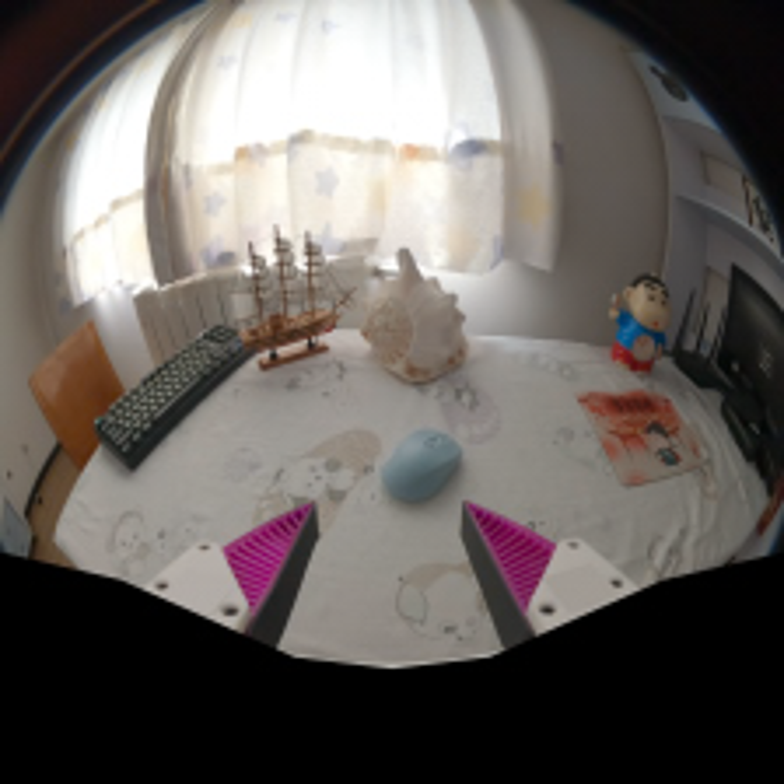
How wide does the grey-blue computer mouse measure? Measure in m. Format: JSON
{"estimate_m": 0.06}

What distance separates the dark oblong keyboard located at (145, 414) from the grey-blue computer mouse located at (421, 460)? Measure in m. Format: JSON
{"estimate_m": 0.38}

